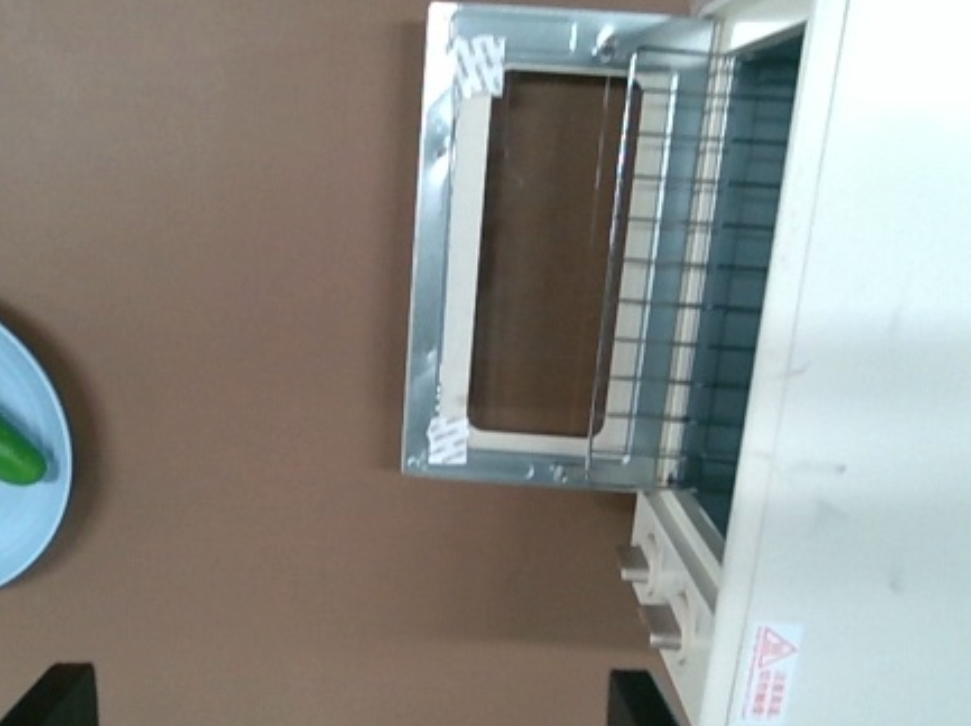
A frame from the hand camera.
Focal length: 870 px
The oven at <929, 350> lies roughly 0.312 m from the fingertips.
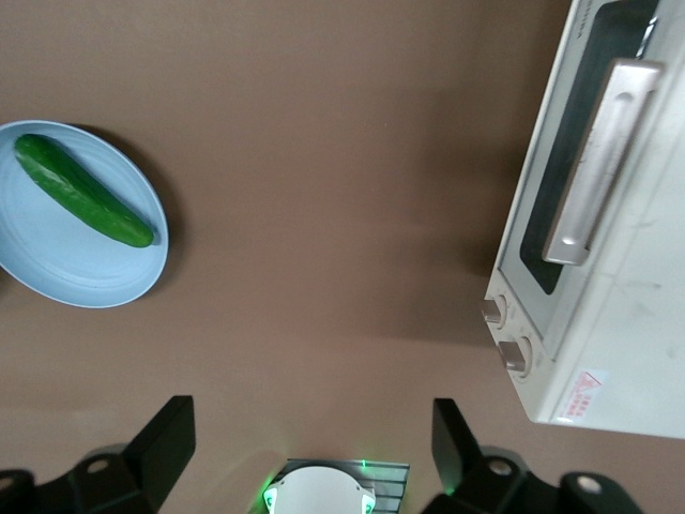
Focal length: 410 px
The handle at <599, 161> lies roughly 0.232 m from the fingertips.
